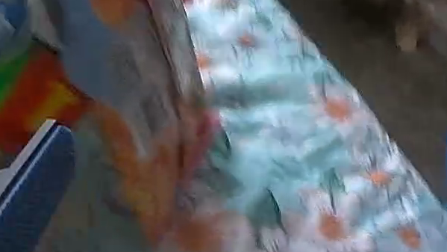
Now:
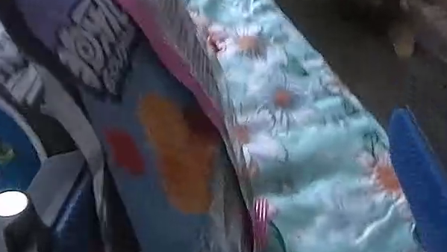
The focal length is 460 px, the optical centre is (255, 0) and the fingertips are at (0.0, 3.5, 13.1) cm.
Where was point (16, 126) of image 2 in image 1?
out of view
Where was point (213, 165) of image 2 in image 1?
[133, 10]
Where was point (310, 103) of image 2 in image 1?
[271, 46]
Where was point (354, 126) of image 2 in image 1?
[309, 67]
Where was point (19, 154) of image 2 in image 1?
out of view
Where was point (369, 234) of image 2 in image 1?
[309, 149]
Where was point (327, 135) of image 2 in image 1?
[282, 71]
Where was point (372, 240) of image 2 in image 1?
[311, 154]
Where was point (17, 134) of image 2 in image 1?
out of view
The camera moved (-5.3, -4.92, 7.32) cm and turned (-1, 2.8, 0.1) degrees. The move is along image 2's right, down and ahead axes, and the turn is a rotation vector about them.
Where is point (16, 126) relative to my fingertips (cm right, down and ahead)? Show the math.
Match in image 1: out of view, so can't triangulate
Depth ~ 11.5 cm
Right of the camera ~ -6.8 cm
Down from the camera ~ 3.6 cm
From the fingertips = (right, down, depth) - fingertips = (-6.8, 3.6, 11.5) - (0.0, 3.5, 13.1) = (-6.8, 0.1, -1.6) cm
Between the fingers? no
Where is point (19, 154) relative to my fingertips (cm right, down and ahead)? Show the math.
Match in image 1: out of view, so can't triangulate
Depth ~ 11.2 cm
Right of the camera ~ -6.7 cm
Down from the camera ~ 4.3 cm
From the fingertips = (right, down, depth) - fingertips = (-6.7, 4.3, 11.2) - (0.0, 3.5, 13.1) = (-6.7, 0.8, -1.9) cm
Between the fingers? no
